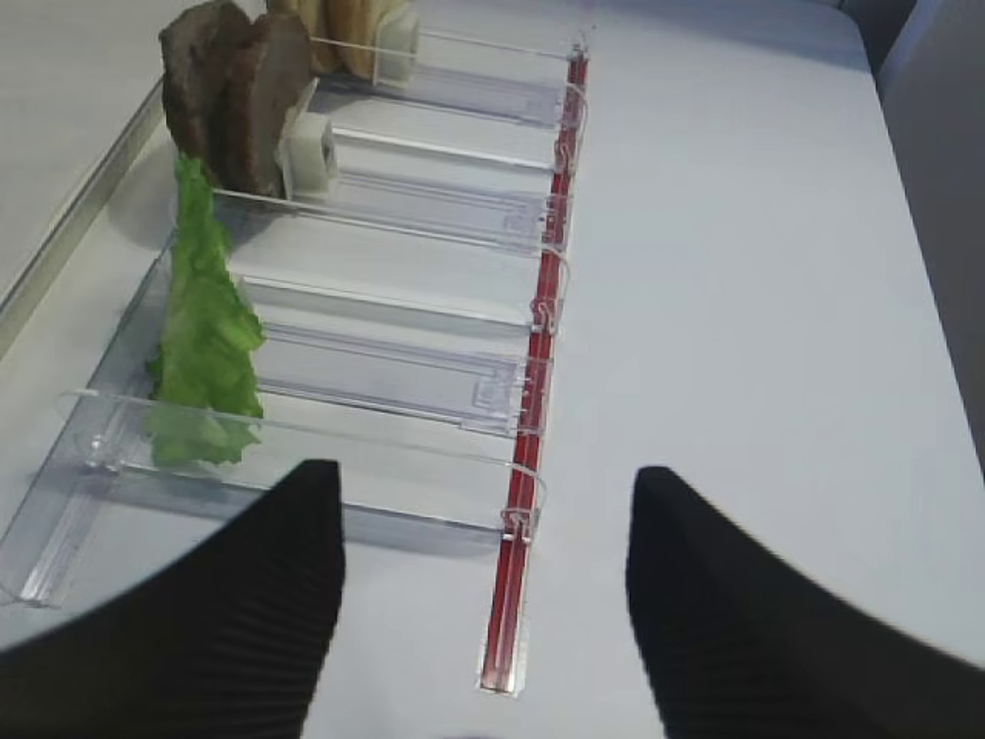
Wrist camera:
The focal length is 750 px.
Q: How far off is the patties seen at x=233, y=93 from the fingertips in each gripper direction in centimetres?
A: 10.7 to the left; 5.0 up; 22.6 forward
